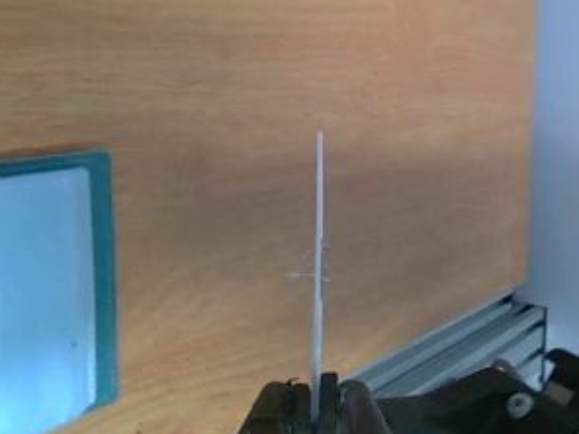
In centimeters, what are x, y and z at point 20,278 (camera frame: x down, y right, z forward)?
(2.1, -9.5, 27.4)

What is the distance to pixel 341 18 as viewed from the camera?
437 millimetres

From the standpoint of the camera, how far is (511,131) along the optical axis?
67.8cm

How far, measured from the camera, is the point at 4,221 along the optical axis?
0.266 m

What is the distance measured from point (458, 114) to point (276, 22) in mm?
235

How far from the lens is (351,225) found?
1.542 feet

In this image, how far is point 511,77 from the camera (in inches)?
26.21

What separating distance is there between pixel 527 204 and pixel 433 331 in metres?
0.210

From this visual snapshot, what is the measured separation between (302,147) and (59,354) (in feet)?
0.597

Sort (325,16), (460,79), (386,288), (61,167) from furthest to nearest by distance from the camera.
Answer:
(460,79), (386,288), (325,16), (61,167)

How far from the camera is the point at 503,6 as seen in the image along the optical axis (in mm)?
634

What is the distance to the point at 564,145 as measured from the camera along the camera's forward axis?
2.427 feet

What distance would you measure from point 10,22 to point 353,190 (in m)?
0.248

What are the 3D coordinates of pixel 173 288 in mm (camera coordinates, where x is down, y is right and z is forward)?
(31, -52, 352)

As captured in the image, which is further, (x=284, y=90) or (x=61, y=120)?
(x=284, y=90)

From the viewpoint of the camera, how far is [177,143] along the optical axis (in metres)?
0.343

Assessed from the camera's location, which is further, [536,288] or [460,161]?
[536,288]

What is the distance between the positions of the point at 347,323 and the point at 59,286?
0.749 feet

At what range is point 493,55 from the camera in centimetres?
62.8

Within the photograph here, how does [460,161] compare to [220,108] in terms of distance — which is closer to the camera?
[220,108]

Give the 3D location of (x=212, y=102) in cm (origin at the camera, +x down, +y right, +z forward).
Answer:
(-5.4, -3.6, 35.7)

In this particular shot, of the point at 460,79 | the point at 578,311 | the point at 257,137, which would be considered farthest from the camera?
the point at 578,311

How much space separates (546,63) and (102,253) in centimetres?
56.7
